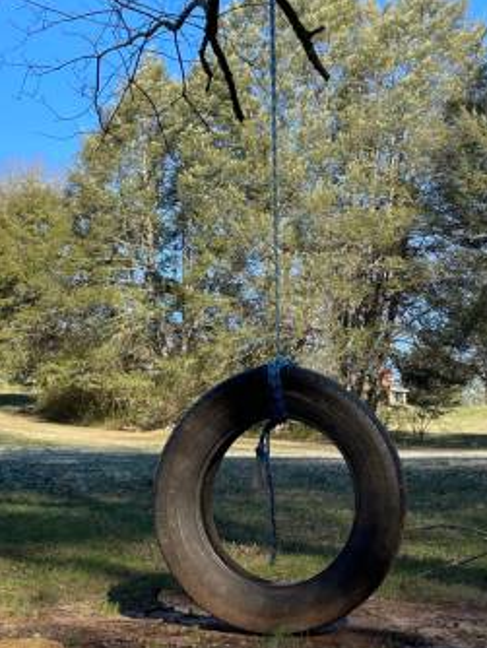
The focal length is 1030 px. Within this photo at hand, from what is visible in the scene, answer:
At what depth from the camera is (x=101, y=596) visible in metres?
6.12

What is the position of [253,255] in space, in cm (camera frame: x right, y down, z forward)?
(29, -201, 3033)

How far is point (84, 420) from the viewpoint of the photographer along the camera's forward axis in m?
35.7

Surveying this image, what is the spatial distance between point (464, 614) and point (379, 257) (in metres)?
25.4

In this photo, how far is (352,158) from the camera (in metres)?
30.2

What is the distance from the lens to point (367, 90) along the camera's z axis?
31489 mm

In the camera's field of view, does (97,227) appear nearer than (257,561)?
No

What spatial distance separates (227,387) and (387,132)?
26.3m

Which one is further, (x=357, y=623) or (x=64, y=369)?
(x=64, y=369)

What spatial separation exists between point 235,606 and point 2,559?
2677 millimetres

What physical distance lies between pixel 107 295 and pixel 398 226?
9.69 metres

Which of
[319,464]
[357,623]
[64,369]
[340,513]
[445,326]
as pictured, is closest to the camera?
[357,623]

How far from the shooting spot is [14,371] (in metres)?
37.6

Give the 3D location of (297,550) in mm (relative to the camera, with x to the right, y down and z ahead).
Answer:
(407, 1698, 7660)

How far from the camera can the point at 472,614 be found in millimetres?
5705

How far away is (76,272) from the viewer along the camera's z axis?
34.6 meters

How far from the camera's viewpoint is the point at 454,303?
28076mm

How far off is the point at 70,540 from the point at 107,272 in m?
25.7

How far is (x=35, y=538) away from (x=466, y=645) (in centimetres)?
425

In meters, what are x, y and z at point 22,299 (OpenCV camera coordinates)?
(-8.56, -0.93, 40.42)

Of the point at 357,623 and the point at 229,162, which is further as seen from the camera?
the point at 229,162

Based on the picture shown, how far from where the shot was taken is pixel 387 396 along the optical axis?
30.8m

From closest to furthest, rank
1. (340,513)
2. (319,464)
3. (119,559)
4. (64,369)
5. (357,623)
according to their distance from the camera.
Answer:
(357,623) → (119,559) → (340,513) → (319,464) → (64,369)
